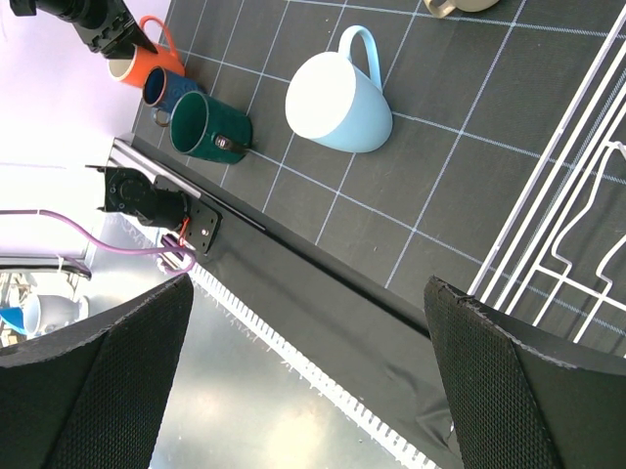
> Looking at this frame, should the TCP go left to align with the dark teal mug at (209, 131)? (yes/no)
yes
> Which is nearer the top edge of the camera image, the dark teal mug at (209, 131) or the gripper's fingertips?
the dark teal mug at (209, 131)
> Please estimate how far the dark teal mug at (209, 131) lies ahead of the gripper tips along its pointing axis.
34.2 centimetres
